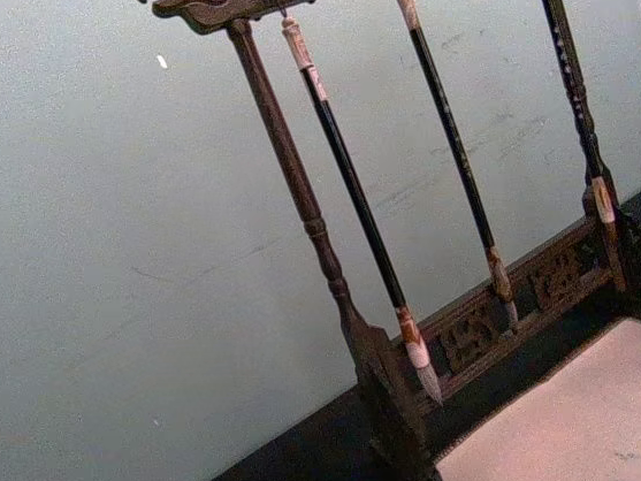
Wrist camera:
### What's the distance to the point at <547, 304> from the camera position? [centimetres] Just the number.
34

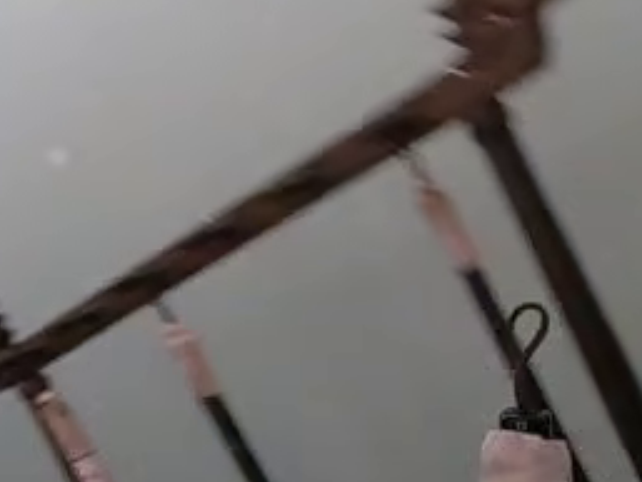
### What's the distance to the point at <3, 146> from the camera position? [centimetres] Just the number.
64

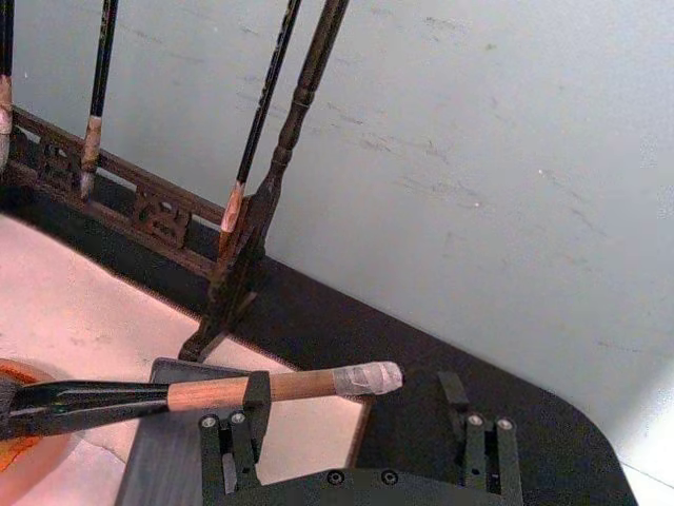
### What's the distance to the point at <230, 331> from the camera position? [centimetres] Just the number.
35

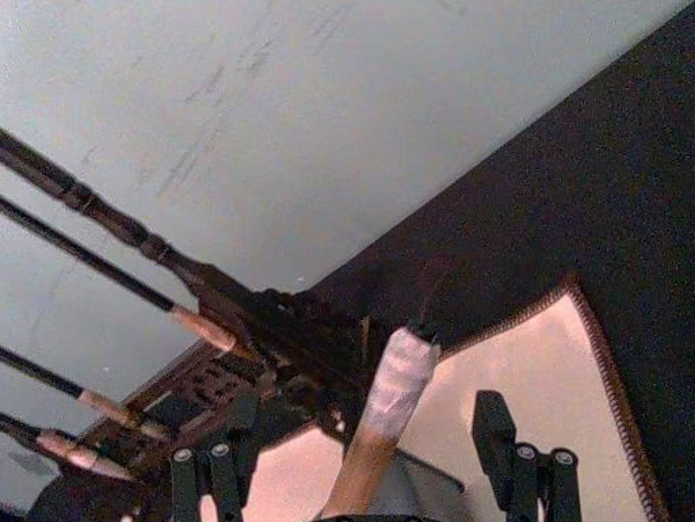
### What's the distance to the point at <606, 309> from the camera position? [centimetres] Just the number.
24

